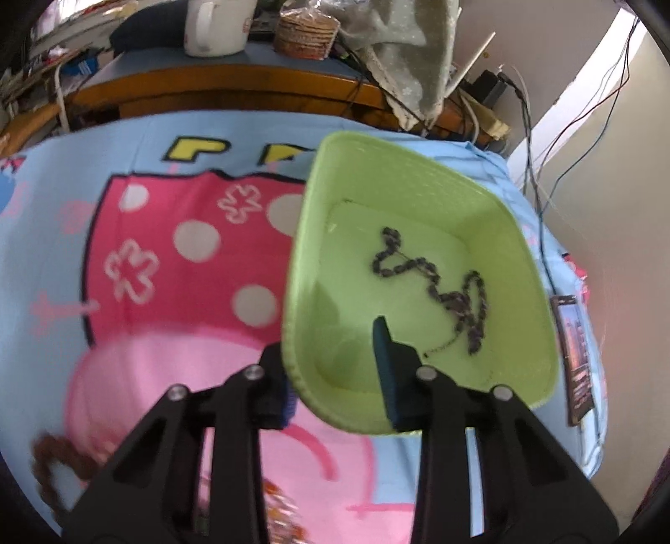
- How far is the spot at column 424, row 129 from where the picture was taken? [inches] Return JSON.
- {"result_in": 12.9}
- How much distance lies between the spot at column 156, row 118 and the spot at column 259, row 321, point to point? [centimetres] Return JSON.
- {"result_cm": 23.7}
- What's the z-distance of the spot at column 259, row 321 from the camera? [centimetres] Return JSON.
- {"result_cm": 12.6}
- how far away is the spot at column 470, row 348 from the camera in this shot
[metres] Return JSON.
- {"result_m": 0.154}
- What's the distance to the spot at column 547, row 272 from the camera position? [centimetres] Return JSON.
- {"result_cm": 25.4}
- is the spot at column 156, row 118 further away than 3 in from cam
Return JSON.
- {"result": true}
